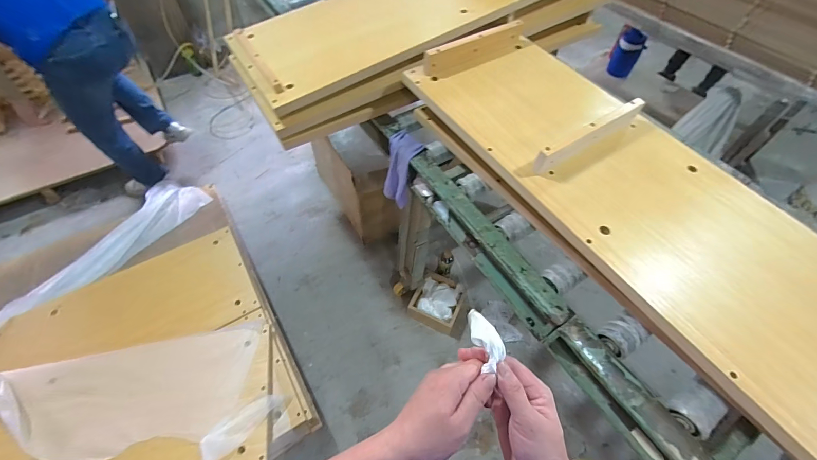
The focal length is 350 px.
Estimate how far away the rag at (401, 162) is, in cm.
98.0
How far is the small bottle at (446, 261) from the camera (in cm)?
140.1
